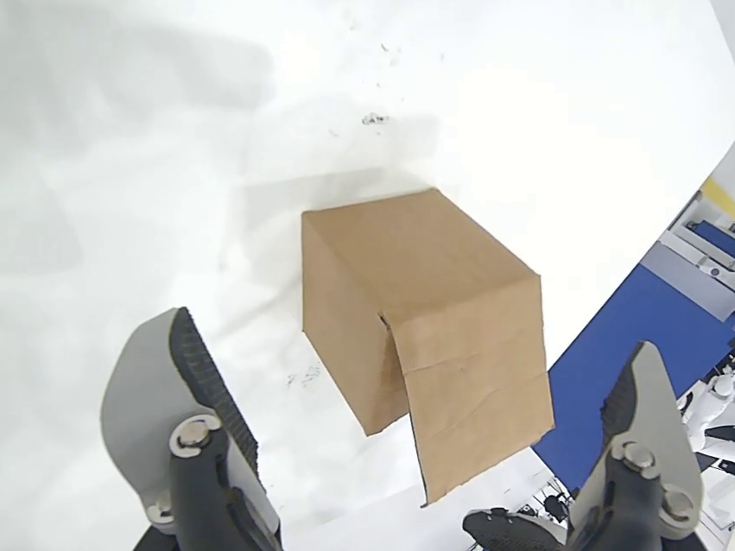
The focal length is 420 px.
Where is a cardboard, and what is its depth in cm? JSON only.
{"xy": [420, 313], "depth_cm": 15.8}
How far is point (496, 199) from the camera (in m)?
0.266
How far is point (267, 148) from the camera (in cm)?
16.2
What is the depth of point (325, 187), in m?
0.190
